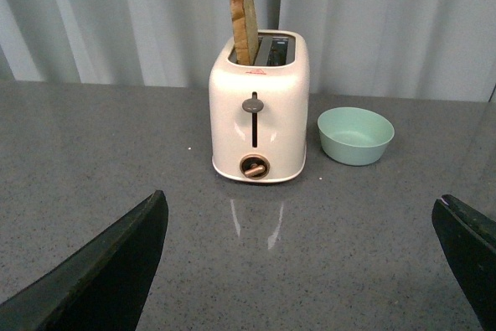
left or right the bread slice located at column 245, row 24:
left
